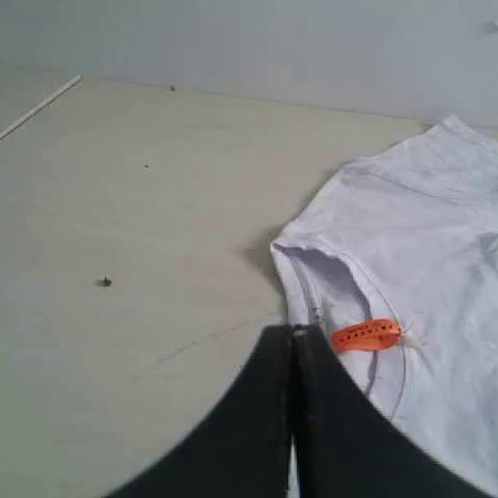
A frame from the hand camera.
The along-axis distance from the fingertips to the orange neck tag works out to 0.188 m.
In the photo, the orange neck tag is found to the right of the gripper.
